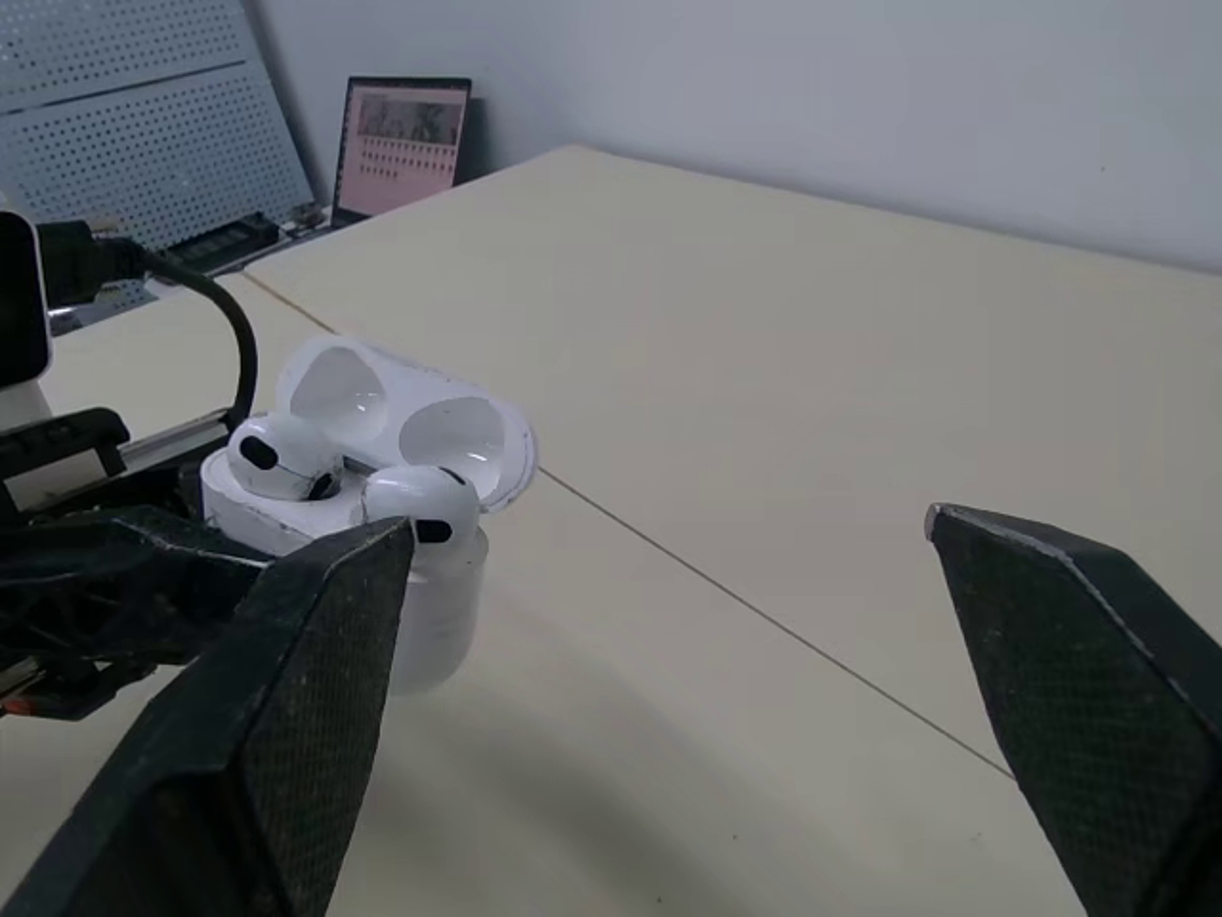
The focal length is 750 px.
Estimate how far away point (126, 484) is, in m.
0.166
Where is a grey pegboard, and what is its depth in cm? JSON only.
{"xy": [65, 48], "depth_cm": 105.6}
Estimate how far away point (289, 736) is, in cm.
6.3
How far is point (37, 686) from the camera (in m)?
0.154
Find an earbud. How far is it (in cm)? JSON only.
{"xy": [281, 459], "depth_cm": 13.4}
